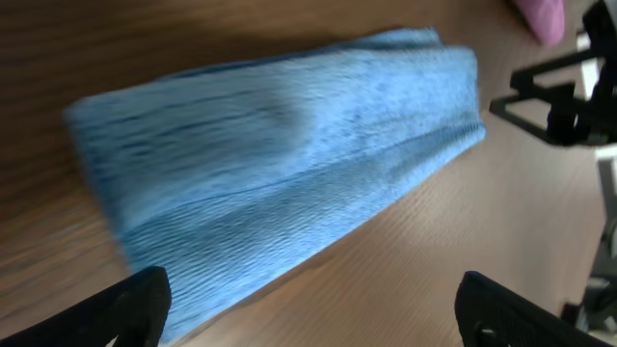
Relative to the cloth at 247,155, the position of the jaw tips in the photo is lower.
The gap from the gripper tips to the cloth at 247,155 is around 6.9 centimetres.
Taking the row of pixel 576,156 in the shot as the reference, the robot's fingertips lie below it.
